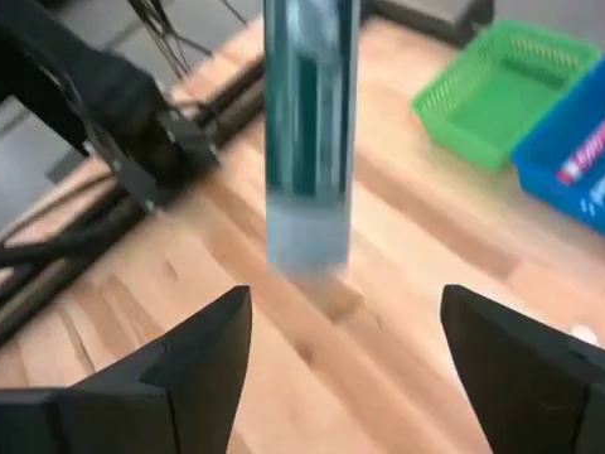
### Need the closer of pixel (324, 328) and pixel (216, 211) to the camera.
pixel (324, 328)

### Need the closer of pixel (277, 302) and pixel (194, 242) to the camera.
pixel (277, 302)

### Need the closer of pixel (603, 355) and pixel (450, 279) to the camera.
pixel (603, 355)

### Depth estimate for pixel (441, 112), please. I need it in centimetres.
46 cm

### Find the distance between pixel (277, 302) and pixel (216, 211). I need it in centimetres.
15 cm

